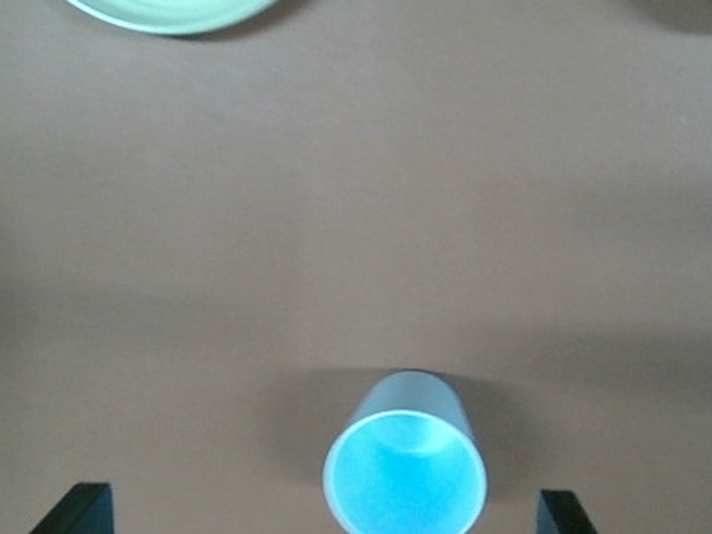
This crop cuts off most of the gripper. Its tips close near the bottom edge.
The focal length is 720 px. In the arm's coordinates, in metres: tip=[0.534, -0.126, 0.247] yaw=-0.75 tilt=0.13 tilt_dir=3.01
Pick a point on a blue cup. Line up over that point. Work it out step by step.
Blue cup: pixel (405, 470)
Where the gripper would land: (402, 290)
Gap right in the image ≈ 0.003 m
Gap up in the image ≈ -0.101 m
Image right, in the arm's axes = (cos(yaw), sin(yaw)) = (cos(-0.75), sin(-0.75)) = (0.732, -0.682)
Image up, in the arm's axes = (-sin(yaw), cos(yaw)) = (0.682, 0.732)
Move = gap right × image right + gap up × image up = 0.003 × (0.732, -0.682) + (-0.101) × (0.682, 0.732) = (-0.067, -0.076) m
Target = tip + move = (0.534, -0.126) + (-0.067, -0.076) = (0.467, -0.202) m
Distance to move = √((-0.067)² + (-0.076)²) = 0.101 m
Lined up before moving (within 0.02 m)? 0.101 ≥ 0.02, so no
